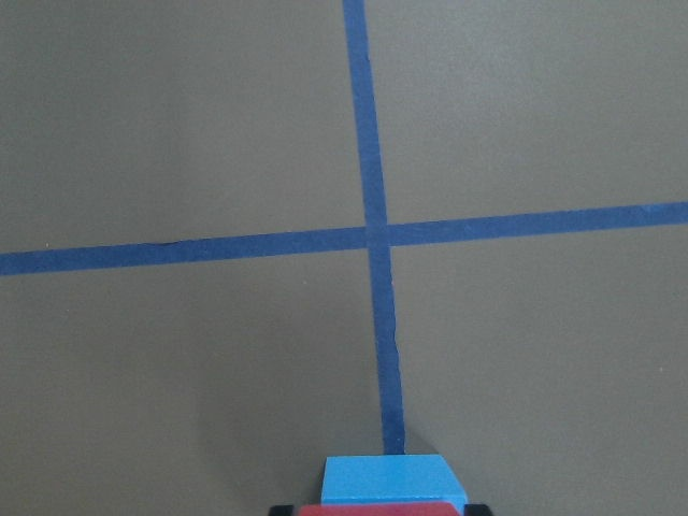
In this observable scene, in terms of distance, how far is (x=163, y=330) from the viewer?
22.0 centimetres

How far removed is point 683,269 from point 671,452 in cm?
8.0

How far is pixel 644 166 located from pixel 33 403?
292 mm

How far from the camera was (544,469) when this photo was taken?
216 mm

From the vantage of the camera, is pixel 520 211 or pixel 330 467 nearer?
pixel 330 467

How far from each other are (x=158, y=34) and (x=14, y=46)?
0.220 ft

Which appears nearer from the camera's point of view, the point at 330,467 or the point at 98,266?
the point at 330,467

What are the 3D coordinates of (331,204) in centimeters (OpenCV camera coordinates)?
(-0.6, -2.5, 22.4)

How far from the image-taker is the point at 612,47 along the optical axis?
9.06 inches

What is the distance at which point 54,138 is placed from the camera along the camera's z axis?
0.741ft

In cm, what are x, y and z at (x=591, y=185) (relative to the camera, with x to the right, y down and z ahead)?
(11.2, -3.4, 22.5)

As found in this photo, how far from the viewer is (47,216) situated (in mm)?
223

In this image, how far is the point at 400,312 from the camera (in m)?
0.22

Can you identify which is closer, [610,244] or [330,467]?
[330,467]

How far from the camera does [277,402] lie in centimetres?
21.8

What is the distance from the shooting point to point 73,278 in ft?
0.73

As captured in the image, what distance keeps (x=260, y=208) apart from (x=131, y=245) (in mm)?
60

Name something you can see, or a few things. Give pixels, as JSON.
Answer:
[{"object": "blue block", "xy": [393, 482]}]
